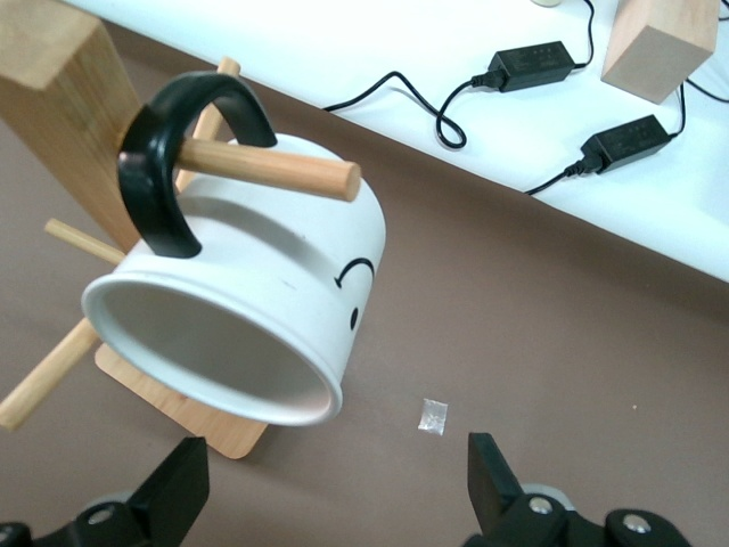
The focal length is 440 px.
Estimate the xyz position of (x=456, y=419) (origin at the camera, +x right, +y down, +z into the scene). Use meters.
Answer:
(0.084, 0.135, 0.419)

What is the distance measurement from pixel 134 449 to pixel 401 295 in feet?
0.906

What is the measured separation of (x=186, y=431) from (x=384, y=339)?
0.643 ft

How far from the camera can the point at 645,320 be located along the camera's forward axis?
1.609 feet

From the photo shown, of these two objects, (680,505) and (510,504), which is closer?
(510,504)

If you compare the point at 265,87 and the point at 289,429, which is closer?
the point at 289,429

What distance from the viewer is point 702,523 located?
42.2 cm

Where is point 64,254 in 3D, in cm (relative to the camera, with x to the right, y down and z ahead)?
(-28.8, -2.2, 41.4)

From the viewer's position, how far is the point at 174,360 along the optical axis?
0.610 ft

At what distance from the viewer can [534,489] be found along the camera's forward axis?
408 millimetres

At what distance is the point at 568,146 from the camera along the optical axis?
57.5 cm

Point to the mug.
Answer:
(245, 325)

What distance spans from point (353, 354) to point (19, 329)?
297mm

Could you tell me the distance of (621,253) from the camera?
1.691ft

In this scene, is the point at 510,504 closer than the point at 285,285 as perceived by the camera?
Yes

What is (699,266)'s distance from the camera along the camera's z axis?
1.789 feet

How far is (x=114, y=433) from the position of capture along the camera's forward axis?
369 mm

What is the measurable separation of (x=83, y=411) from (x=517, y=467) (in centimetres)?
39.0
